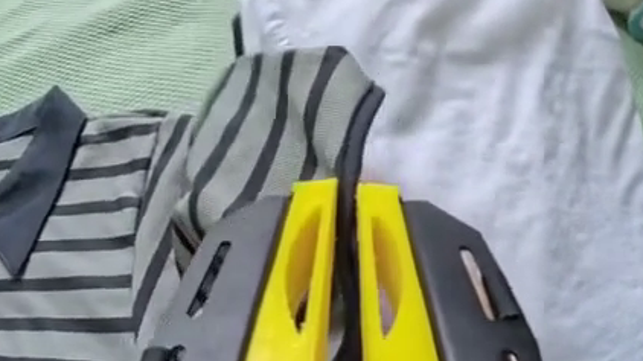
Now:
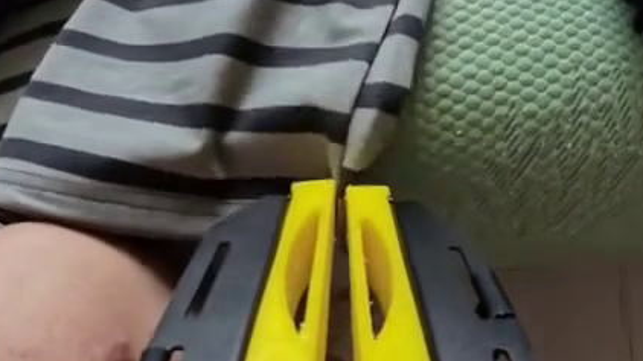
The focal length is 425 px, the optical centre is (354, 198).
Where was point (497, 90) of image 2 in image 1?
out of view
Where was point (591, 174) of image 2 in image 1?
out of view
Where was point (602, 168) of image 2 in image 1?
out of view
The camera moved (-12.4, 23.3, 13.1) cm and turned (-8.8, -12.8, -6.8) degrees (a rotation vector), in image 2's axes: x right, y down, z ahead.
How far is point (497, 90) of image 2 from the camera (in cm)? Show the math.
In image 1: out of view, so can't triangulate
Depth ≈ 19.9 cm
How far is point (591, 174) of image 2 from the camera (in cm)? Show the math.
In image 1: out of view, so can't triangulate
Depth ≈ 20.4 cm
